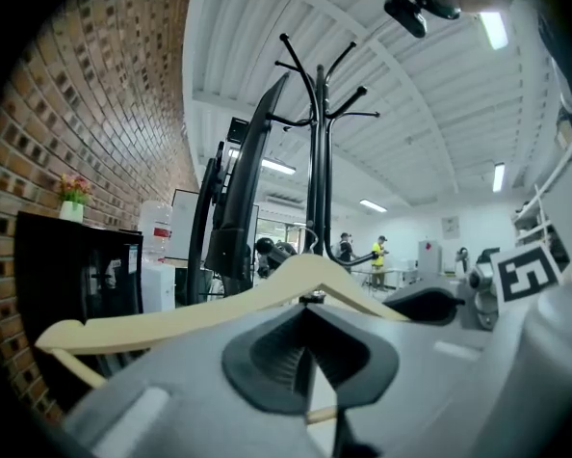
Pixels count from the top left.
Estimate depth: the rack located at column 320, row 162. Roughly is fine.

0.27 m

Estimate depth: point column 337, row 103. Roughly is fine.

1.33 m

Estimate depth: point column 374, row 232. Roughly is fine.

4.21 m

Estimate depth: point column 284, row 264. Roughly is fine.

0.14 m

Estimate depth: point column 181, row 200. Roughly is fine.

1.59 m

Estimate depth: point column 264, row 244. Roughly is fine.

0.15 m

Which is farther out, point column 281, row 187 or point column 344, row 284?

Point column 281, row 187

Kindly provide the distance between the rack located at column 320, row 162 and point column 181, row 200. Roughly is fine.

1.92 m

